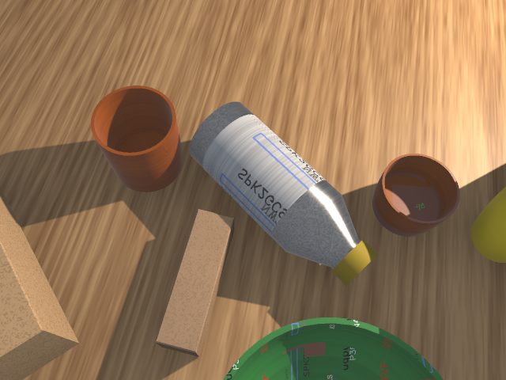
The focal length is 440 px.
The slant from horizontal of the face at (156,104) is 89 degrees.
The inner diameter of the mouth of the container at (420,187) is 5.1 centimetres.
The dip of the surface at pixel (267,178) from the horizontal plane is 21 degrees.
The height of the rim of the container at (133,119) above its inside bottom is 5.4 centimetres.
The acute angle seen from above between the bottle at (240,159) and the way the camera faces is 48 degrees.
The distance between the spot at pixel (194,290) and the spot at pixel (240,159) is 8.9 centimetres.
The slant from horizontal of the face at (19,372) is 90 degrees.
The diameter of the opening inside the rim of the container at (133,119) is 5.1 centimetres.
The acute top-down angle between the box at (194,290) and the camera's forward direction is 9 degrees.
